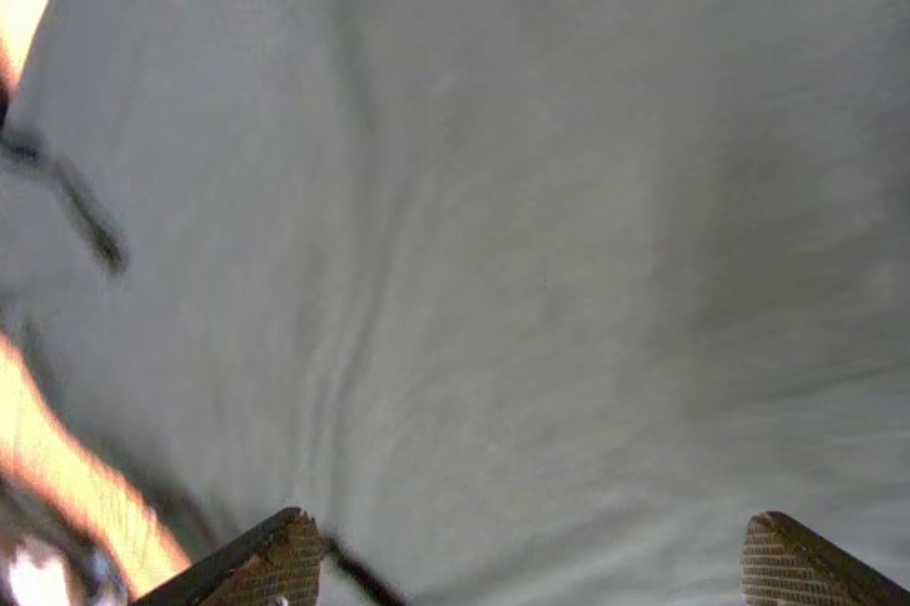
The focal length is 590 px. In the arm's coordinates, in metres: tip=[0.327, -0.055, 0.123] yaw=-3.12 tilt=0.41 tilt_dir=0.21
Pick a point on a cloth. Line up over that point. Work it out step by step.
Cloth: pixel (610, 273)
Spot straight below the gripper: (685, 254)
Error right in the picture ≈ -0.025 m
Error up in the picture ≈ -0.012 m
Picture right, in the arm's axes = (cos(yaw), sin(yaw)) = (cos(-3.12), sin(-3.12)) = (-1.000, -0.022)
Picture up, in the arm's axes = (-sin(yaw), cos(yaw)) = (0.022, -1.000)
Move = error right × picture right + error up × picture up = -0.025 × (-1.000, -0.022) + (-0.012) × (0.022, -1.000) = (0.025, 0.013) m
Goal = tip + move = (0.327, -0.055) + (0.025, 0.013) = (0.352, -0.042) m
Length of the move = √(0.025² + 0.013²) = 0.028 m
Lined up before the move (within 0.02 m)? 0.028 ≥ 0.02, so no
